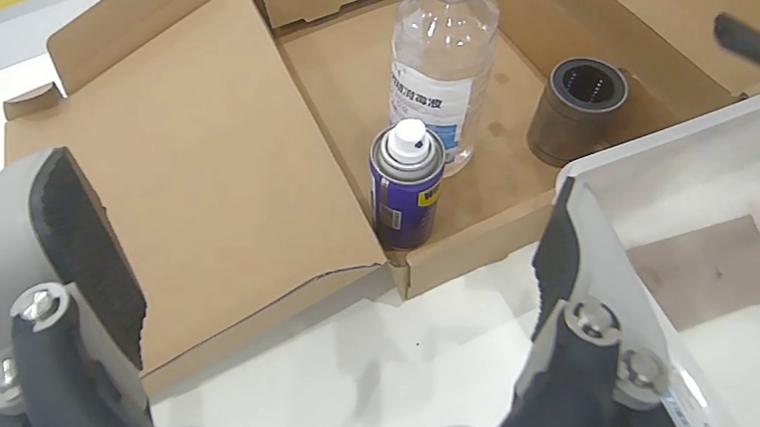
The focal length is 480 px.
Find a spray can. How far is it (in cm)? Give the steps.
Location: (407, 157)
Edges: (372, 184), (439, 184)
Span in pixels = 439 - 372 = 67 px
True span ≈ 3.9 cm
Depth = focal length * true span / span in pixels = 480 * 3.9 / 67 = 27.9 cm
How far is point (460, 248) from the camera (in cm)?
28.3
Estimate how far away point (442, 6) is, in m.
0.260
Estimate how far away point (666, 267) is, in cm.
31.4
